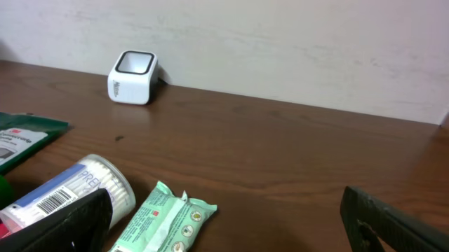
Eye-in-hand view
range to the green packet at pixel column 161, row 230 - 22.9 cm
L/R offset to the green packet at pixel column 161, row 230 - left: 6.2 cm
the green packet at pixel column 161, row 230 up/down from approach axis (gripper frame) - down: 12.1 cm
